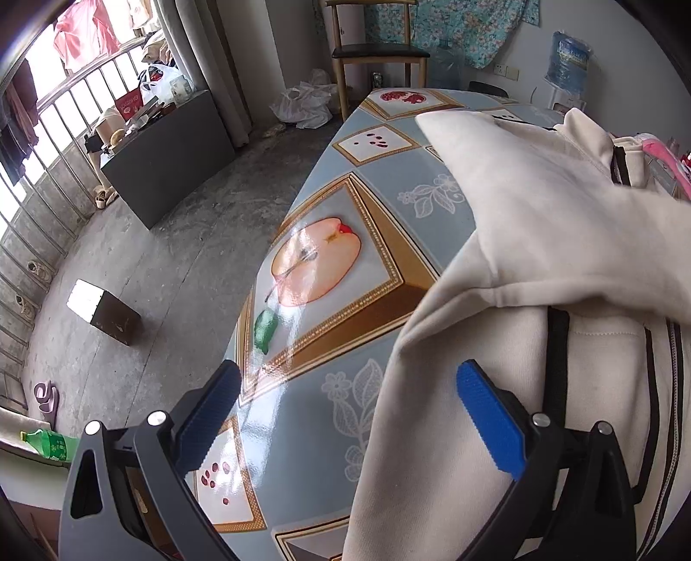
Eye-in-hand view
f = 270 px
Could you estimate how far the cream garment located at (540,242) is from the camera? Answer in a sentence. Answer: From where the picture was taken, the cream garment located at (540,242) is about 110 mm away.
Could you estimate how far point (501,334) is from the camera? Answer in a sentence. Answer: From where the picture was taken, point (501,334) is about 109 mm away.
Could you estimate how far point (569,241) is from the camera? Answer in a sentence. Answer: From where the picture was taken, point (569,241) is about 105 mm away.
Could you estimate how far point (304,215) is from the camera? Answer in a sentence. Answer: From where the picture was taken, point (304,215) is about 192 mm away.
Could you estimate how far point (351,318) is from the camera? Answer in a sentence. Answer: From where the picture was taken, point (351,318) is about 133 mm away.
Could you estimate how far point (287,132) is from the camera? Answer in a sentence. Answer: From where the picture was taken, point (287,132) is about 1145 mm away.
